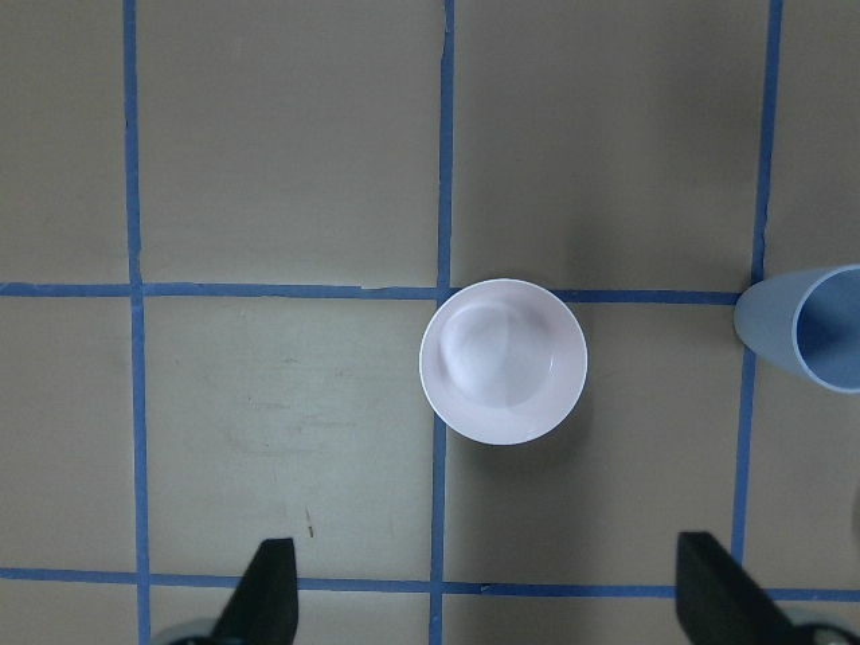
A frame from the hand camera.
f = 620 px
<question>In the approach direction, what's the distance between the fingertips and the blue cup? I need it in inches. Roughly is fine.</question>
<answer>10</answer>
<question>To grab the blue cup, do I steer left or right?</question>
<answer>right</answer>
